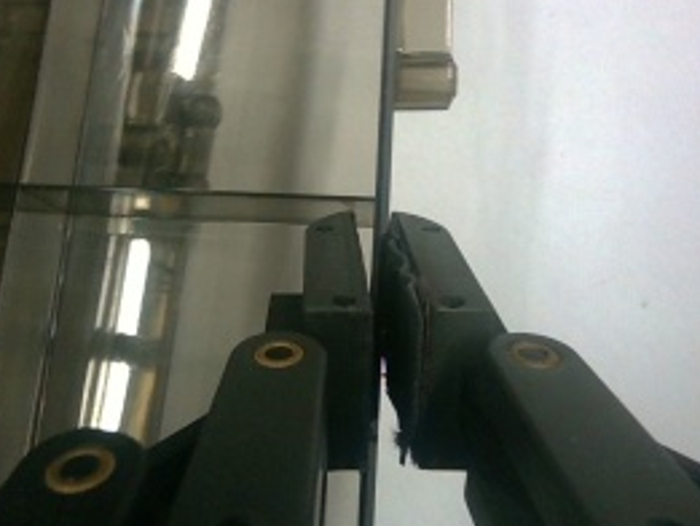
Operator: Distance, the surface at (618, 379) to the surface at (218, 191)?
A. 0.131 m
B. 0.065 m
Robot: A. 0.131 m
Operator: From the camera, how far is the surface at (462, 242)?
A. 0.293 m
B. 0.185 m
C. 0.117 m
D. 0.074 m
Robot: B. 0.185 m
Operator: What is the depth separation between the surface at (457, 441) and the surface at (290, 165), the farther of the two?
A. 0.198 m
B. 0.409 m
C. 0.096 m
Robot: C. 0.096 m
